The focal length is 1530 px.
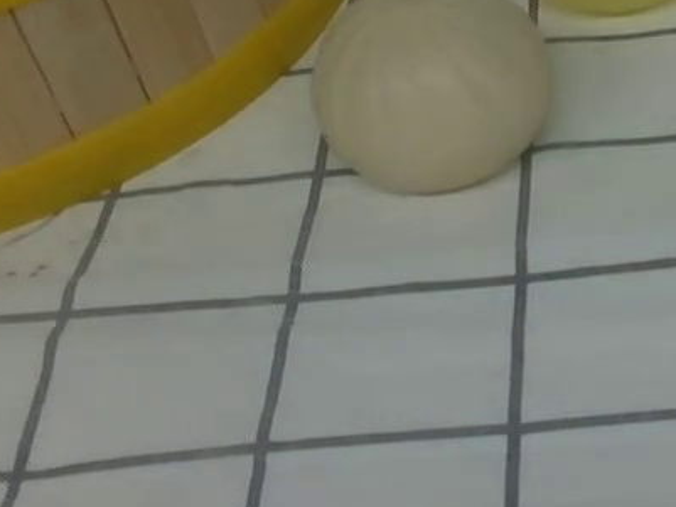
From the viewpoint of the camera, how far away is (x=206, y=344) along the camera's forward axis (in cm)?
31.8

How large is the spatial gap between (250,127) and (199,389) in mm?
82

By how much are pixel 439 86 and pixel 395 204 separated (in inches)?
1.10

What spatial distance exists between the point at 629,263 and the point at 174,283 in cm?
9.7

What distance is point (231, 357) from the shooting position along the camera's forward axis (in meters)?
0.31

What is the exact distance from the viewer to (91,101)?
35.4 centimetres

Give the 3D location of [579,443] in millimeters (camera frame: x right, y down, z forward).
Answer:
(43, 34, 272)

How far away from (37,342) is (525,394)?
108 millimetres

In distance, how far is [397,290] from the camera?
1.028 ft

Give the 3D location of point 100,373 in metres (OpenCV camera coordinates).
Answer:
(-0.047, 0.024, 0.323)

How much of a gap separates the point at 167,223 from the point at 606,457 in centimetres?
12.5

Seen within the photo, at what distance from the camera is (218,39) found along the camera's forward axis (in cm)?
36.7

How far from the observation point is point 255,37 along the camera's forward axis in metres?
0.38

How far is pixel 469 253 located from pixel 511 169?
0.03 meters

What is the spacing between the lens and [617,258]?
12.10 inches

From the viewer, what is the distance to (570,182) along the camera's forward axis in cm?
32.9

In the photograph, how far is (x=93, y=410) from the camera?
12.46 inches

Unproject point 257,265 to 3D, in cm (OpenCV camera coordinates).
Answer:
(-1.7, 0.2, 33.0)
